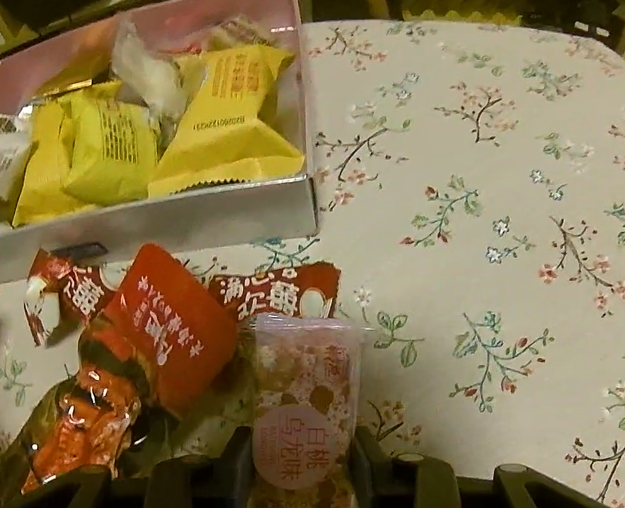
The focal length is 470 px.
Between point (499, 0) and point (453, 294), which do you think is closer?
point (453, 294)

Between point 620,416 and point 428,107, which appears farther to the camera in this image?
point 428,107

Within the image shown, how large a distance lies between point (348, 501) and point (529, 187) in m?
0.198

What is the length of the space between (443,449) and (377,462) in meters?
0.095

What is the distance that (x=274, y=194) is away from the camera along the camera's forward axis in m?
0.203

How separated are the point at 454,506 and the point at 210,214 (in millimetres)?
170

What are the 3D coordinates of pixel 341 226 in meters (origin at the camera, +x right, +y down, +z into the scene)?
(0.014, -0.014, 0.235)

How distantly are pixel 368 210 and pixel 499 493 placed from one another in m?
0.176

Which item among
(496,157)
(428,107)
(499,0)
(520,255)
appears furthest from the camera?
(499,0)

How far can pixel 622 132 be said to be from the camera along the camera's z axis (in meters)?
0.262

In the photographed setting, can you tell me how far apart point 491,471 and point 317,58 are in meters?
0.274

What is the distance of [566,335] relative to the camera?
197mm

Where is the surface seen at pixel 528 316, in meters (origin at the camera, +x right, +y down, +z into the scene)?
(0.102, 0.026, 0.203)

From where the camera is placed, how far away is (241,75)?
21.9cm

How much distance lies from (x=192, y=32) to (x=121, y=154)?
0.541ft

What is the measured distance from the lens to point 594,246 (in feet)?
0.720

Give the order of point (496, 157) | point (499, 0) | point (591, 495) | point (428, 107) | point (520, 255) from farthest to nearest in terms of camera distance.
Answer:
point (499, 0) > point (428, 107) > point (496, 157) > point (520, 255) > point (591, 495)

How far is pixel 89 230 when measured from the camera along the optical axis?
20.9 cm

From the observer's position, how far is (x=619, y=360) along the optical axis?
18.7cm

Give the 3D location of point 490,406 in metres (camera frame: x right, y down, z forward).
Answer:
(0.077, 0.063, 0.184)

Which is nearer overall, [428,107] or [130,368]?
[130,368]

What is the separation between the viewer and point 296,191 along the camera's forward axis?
20.1 cm

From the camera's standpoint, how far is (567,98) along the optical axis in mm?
278
